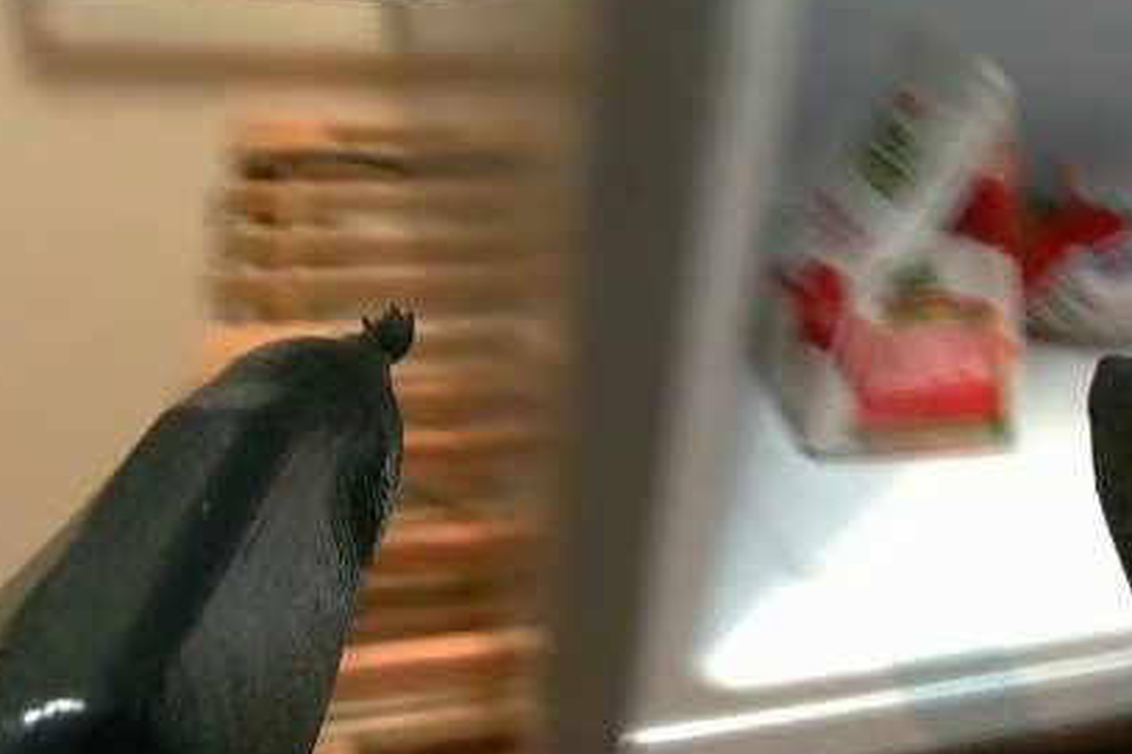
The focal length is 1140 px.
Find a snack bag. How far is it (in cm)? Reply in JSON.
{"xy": [891, 357], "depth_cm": 32.6}
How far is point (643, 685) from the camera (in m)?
0.254
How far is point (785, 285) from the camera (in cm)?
36.2
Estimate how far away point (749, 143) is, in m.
0.189
